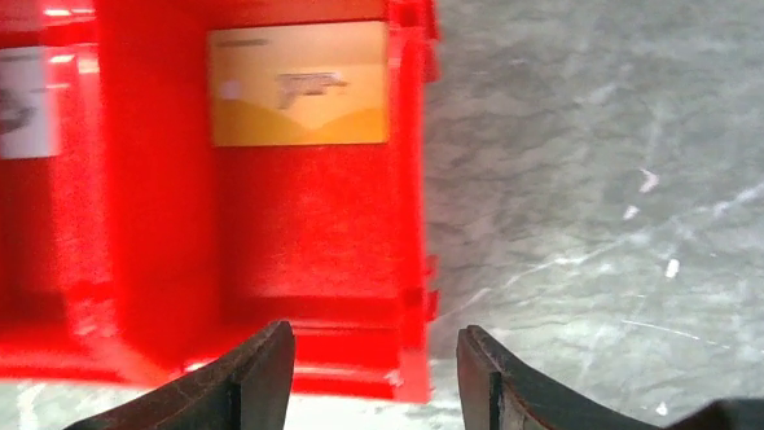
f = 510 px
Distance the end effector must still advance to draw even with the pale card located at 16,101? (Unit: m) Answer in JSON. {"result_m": 0.148}
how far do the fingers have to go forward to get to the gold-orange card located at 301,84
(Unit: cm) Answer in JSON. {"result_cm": 13.7}
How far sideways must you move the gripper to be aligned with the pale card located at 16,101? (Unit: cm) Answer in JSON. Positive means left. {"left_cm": 19.1}
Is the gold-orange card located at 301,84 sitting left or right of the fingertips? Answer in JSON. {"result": "left"}
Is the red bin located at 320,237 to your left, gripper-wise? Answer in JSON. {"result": true}
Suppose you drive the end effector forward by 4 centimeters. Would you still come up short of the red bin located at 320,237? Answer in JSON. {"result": true}
